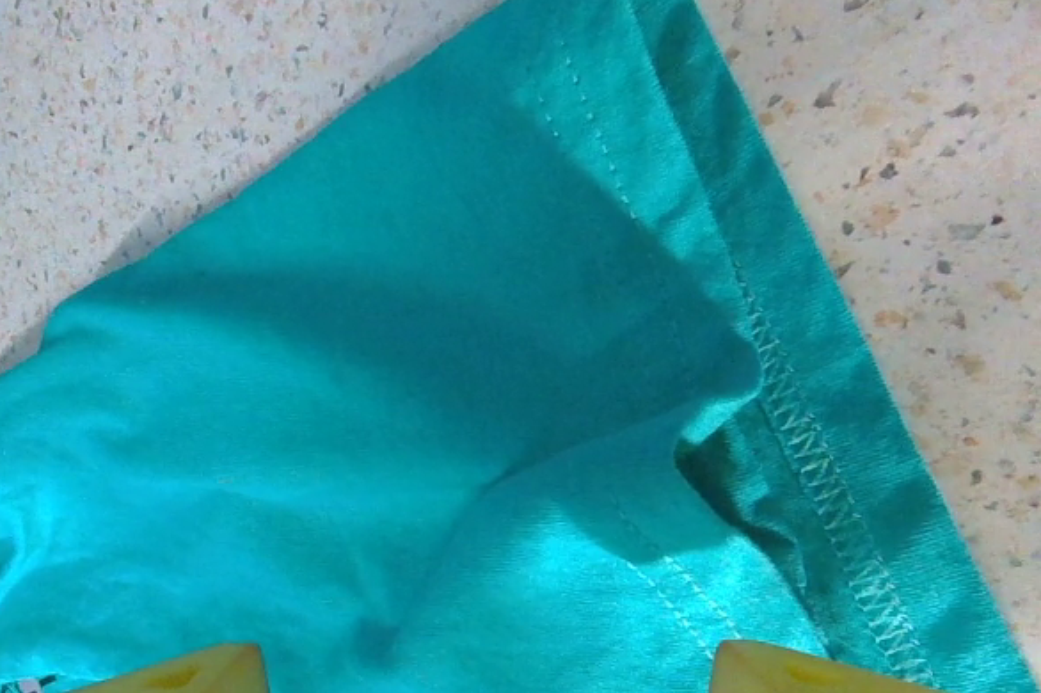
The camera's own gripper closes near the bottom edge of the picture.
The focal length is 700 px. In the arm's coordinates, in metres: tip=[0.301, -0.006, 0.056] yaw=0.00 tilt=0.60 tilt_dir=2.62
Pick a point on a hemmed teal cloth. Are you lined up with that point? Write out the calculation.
Hemmed teal cloth: at (437, 432)
Spot straight below the gripper: (566, 604)
Offset right in the picture ≈ -0.026 m
Offset up in the picture ≈ 0.026 m
Picture right, in the arm's axes = (cos(yaw), sin(yaw)) = (cos(0.00), sin(0.00)) = (1.000, 0.000)
Picture up, in the arm's axes = (-sin(yaw), cos(yaw)) = (0.000, 1.000)
Move = offset right · picture right + offset up · picture up = -0.026 · (1.000, 0.000) + 0.026 · (0.000, 1.000) = (-0.026, 0.026) m
Target = tip + move = (0.301, -0.006) + (-0.026, 0.026) = (0.275, 0.020) m
Length of the move = √((-0.026)² + 0.026²) = 0.037 m
Lined up (within 0.02 m)? 0.037 ≥ 0.02, so no
